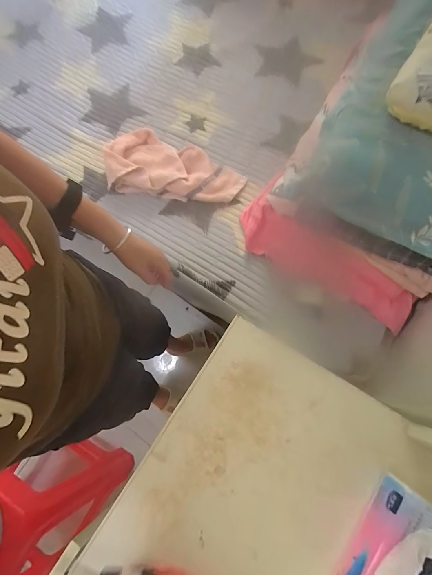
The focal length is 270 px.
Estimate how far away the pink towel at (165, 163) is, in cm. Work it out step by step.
Edge pixels: (103, 160), (246, 178)
Real span ~ 42.4 cm
Span in the image = sqrt((246 - 103)**2 + (178 - 160)**2) = 144 px
Depth = focal length * real span / span in the image = 270 * 42.4 / 144 = 79.5 cm
